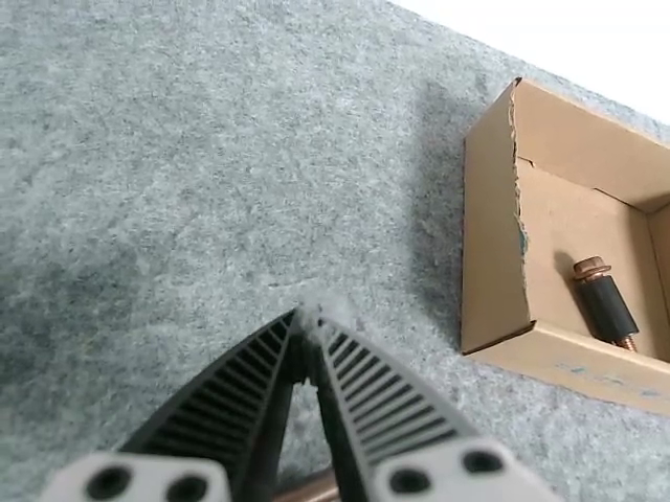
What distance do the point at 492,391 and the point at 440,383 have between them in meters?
0.028

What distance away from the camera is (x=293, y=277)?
0.708ft

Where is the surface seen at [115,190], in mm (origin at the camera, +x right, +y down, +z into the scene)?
(-95, -26, 204)

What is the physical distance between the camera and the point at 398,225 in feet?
0.825

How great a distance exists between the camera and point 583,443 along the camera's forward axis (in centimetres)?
23.1

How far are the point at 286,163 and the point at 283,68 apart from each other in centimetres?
6.8

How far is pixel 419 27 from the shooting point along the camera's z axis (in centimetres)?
34.0

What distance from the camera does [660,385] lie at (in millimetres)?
215

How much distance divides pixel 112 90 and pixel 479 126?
0.668 ft

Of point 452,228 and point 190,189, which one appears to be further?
point 452,228

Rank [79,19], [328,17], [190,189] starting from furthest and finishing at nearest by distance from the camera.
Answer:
[328,17] > [79,19] > [190,189]

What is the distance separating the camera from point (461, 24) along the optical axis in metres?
0.352

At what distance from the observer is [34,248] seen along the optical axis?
0.599 feet

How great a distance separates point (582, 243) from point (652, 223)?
0.074 m

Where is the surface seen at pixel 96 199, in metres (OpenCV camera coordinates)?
(-0.100, -0.021, 0.200)

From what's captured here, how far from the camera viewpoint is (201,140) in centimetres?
23.2

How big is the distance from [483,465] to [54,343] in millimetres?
157

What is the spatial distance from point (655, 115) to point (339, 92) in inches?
11.68

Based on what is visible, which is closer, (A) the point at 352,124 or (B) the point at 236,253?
(B) the point at 236,253

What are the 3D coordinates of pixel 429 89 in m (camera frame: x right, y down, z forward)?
(0.063, -0.106, 0.313)

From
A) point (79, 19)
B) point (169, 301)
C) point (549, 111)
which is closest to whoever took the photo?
point (169, 301)

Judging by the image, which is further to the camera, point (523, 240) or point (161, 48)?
point (161, 48)

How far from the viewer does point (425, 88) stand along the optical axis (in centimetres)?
31.2
